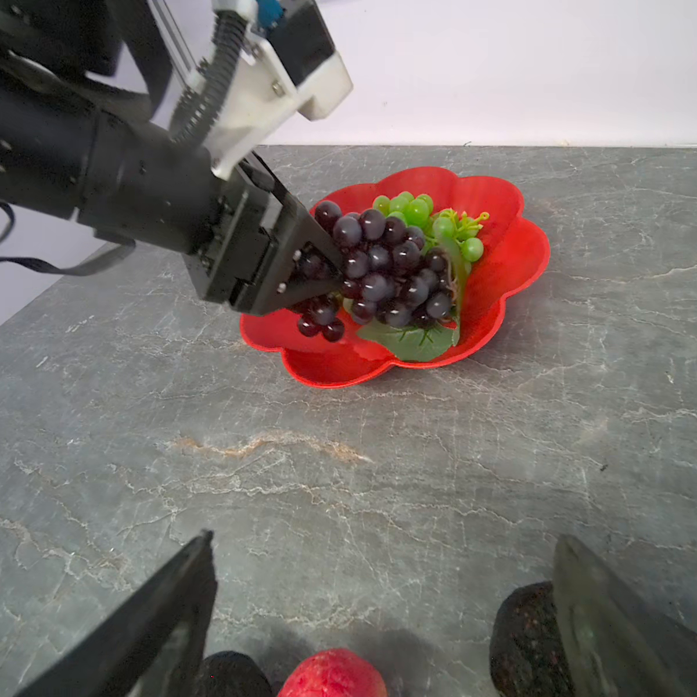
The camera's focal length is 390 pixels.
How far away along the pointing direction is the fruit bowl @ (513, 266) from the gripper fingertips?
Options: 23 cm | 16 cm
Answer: 23 cm
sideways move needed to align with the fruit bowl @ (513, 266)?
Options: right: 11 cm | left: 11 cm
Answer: right: 11 cm
